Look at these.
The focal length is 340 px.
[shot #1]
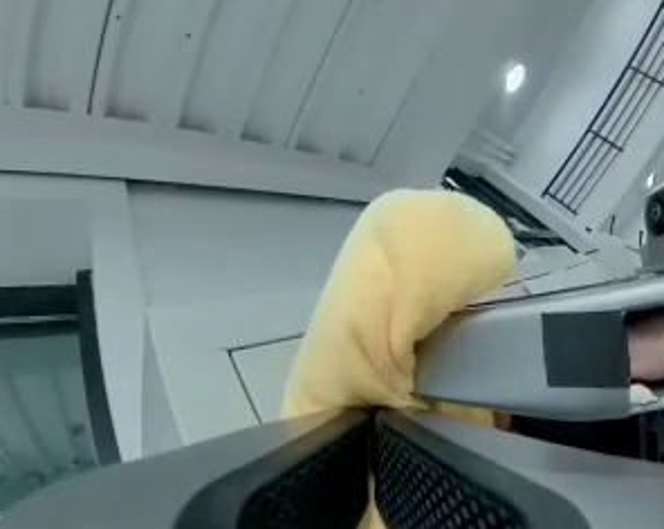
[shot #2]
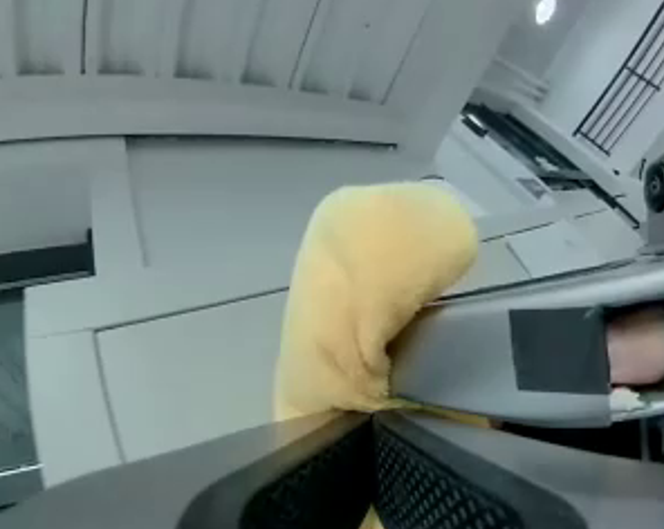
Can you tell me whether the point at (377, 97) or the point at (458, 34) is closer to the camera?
It's the point at (458, 34).
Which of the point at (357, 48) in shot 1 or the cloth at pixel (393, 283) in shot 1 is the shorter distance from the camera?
The cloth at pixel (393, 283) in shot 1 is closer.
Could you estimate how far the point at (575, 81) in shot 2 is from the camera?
Around 4.77 meters.
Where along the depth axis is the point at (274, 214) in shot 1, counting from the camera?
1.21 meters from the camera.
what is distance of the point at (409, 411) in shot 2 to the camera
I'd say 0.09 meters.
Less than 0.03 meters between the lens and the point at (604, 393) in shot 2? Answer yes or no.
No.
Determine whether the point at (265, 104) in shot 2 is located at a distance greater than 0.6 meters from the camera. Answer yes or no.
Yes.
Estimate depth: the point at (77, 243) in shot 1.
0.88 meters from the camera.
